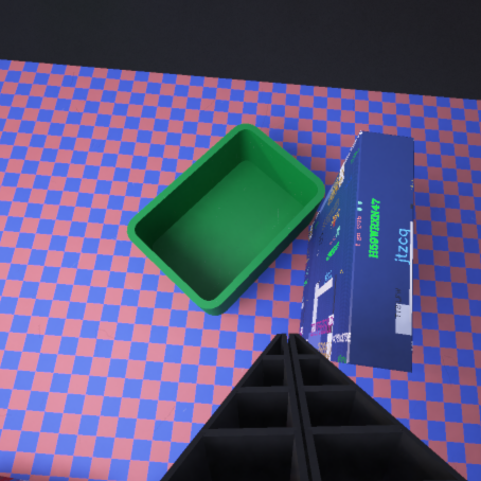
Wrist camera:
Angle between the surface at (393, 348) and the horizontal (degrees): 0
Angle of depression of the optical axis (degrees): 72
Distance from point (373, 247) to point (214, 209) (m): 0.209
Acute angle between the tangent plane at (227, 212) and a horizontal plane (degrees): 0
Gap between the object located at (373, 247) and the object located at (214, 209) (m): 0.005
